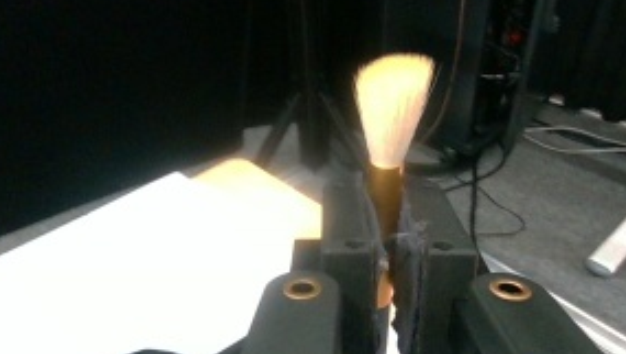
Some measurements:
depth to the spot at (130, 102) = 124 centimetres
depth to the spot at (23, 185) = 110 centimetres
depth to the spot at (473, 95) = 148 centimetres
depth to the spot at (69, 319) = 45 centimetres
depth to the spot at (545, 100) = 202 centimetres
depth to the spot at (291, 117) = 159 centimetres
